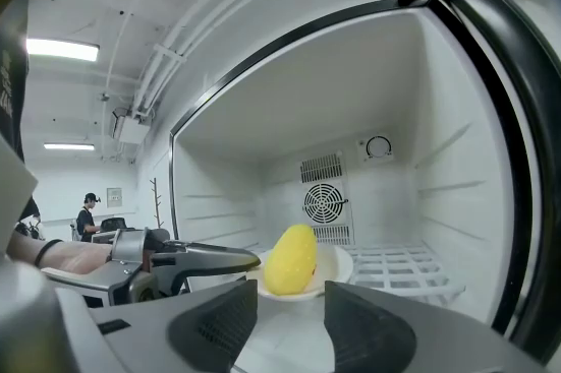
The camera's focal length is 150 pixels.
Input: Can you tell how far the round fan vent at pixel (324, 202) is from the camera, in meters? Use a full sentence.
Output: The camera sees the round fan vent at pixel (324, 202) at a depth of 0.309m.
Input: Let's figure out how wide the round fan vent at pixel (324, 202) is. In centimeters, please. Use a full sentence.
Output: The breadth of the round fan vent at pixel (324, 202) is about 8.3cm.
